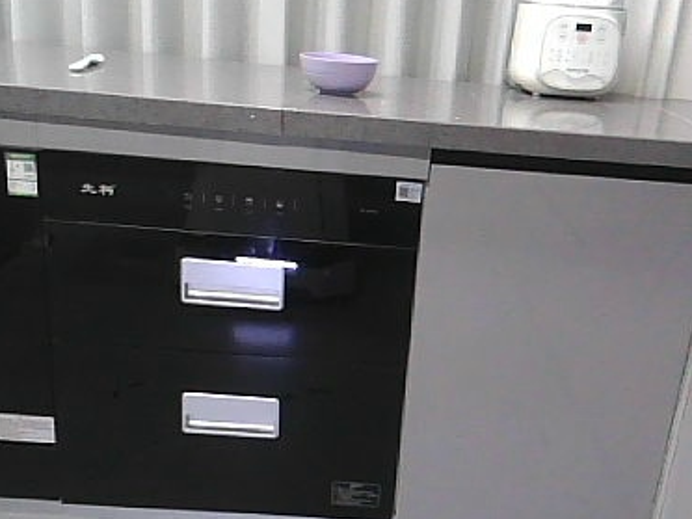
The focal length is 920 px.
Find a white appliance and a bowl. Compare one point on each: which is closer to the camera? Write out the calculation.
White appliance: at (572, 19), depth ≈ 172.8 cm
Bowl: at (335, 71), depth ≈ 152.9 cm
Compare the depths: 152.9 < 172.8
Answer: bowl
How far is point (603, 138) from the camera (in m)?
1.395
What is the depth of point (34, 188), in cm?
143.2
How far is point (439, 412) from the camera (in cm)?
159.5
